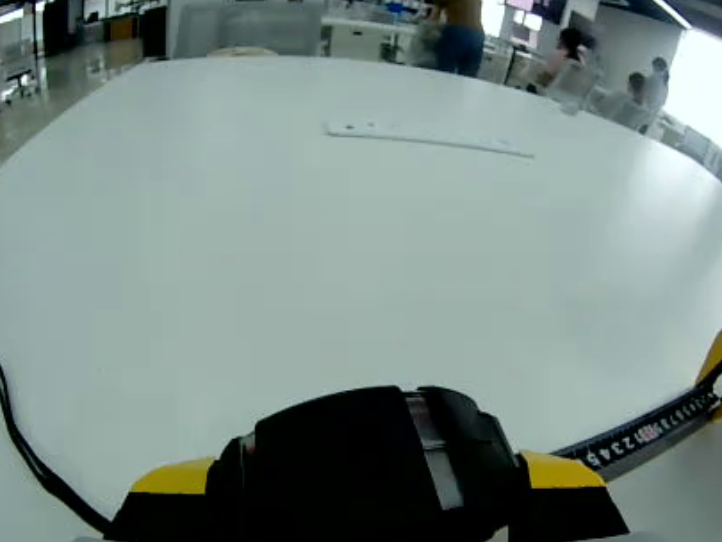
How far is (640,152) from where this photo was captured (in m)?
0.81

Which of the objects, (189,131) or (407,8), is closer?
(189,131)

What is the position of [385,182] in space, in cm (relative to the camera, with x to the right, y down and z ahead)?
(2.3, -8.2, 34.8)

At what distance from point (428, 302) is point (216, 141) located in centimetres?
29.7

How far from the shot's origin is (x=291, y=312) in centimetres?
20.9

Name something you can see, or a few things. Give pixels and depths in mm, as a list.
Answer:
- black tape measure case [362, 512]: 59 mm

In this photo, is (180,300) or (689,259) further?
(689,259)

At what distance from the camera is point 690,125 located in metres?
3.32

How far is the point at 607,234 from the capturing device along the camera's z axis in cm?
34.9

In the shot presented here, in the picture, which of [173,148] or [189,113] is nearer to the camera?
[173,148]

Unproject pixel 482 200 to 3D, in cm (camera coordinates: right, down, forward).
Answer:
(11.7, -6.9, 35.0)

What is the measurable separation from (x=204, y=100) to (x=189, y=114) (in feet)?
0.23

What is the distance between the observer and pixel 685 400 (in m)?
0.17

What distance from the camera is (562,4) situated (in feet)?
8.75

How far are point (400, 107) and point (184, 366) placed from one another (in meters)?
0.52

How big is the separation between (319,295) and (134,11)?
20.672ft

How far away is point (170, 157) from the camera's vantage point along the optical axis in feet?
1.12

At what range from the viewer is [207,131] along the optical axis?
0.40m
